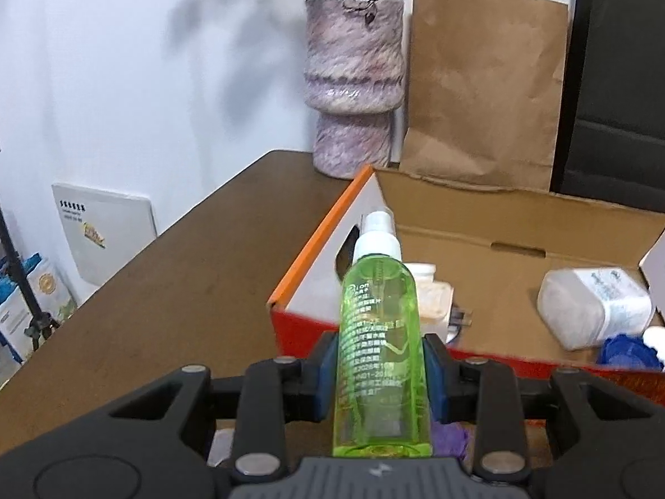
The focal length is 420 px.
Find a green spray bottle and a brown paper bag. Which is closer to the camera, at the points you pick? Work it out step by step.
Green spray bottle: pixel (382, 342), depth ≈ 13.5 cm
Brown paper bag: pixel (486, 89), depth ≈ 49.5 cm
Comparison: 13.5 < 49.5
Closer to the camera: green spray bottle
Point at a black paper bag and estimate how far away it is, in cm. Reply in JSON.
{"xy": [660, 100], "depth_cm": 40.0}
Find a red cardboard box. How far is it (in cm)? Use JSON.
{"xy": [317, 235], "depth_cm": 28.9}
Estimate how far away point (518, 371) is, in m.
0.20
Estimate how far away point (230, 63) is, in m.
0.63
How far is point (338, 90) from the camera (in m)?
0.48
